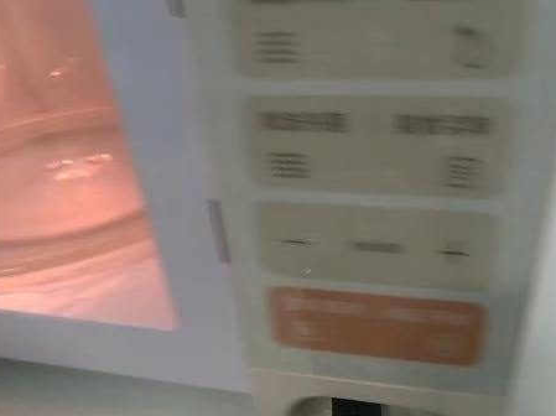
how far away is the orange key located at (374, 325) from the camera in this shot 13.3 centimeters
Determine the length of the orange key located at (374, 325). 5.8 centimeters
